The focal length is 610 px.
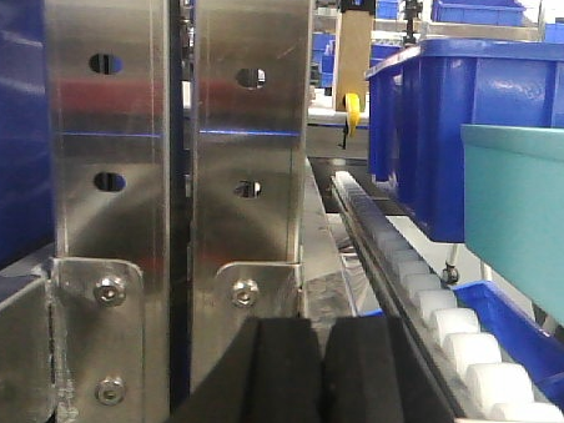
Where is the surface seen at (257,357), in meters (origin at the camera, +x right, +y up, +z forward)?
(-0.004, -0.024, 0.103)

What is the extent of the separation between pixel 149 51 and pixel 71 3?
0.034m

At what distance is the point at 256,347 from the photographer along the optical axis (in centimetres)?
10.6

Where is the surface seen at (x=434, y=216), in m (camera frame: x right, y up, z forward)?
(0.139, -0.004, 0.552)

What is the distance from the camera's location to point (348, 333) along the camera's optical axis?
0.352ft

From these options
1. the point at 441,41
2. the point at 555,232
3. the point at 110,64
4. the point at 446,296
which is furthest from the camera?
the point at 441,41

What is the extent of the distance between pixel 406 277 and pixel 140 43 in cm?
32.0

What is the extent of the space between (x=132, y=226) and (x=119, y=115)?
1.79 inches

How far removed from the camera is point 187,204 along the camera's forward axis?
273 millimetres

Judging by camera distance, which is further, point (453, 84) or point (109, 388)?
point (453, 84)

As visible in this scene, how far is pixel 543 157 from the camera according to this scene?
1.156 ft

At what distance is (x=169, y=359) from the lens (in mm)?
306

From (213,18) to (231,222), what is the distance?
8.6cm

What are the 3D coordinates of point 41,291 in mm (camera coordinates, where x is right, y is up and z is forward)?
(-108, -36, 287)

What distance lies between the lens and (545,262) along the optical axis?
355mm

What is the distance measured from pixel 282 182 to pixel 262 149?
0.075ft

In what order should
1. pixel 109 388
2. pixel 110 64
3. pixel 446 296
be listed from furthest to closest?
pixel 446 296 → pixel 109 388 → pixel 110 64

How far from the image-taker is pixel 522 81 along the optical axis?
1.659 feet

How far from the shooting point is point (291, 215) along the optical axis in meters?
0.284

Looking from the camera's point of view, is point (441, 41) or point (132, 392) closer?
point (132, 392)

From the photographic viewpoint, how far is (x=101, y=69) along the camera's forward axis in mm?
241

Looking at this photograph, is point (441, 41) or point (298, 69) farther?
point (441, 41)

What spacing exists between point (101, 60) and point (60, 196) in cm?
5.5
